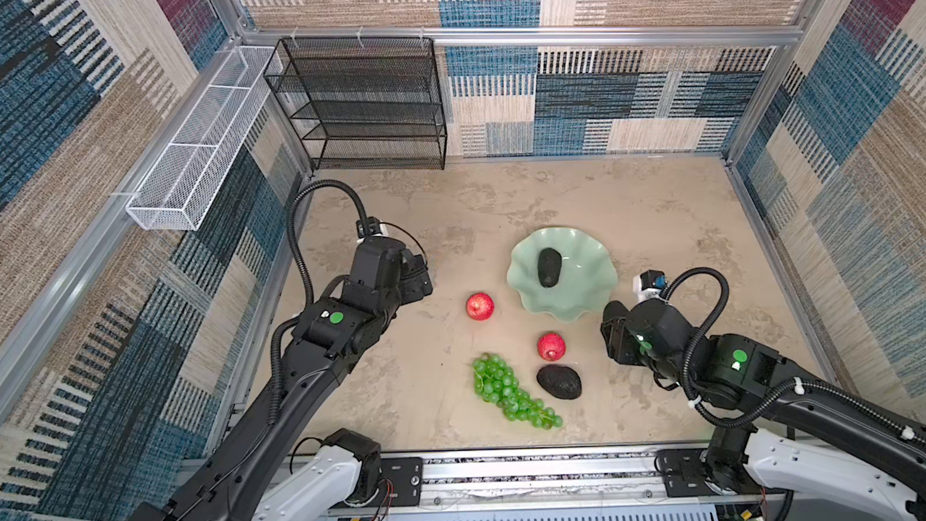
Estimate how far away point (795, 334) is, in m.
0.917
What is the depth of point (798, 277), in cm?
101.3
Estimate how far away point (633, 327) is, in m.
0.584
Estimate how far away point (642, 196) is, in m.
1.163
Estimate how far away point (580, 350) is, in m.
0.870
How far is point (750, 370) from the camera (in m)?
0.519
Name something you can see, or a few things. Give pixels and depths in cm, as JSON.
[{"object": "red fake apple", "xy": [552, 347], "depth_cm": 84.4}, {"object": "green fake grape bunch", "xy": [495, 382], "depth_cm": 81.1}]
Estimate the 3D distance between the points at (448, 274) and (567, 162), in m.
0.476
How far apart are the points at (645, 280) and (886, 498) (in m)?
0.357
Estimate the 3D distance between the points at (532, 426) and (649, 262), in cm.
45.1
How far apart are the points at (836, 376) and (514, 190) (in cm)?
80.5
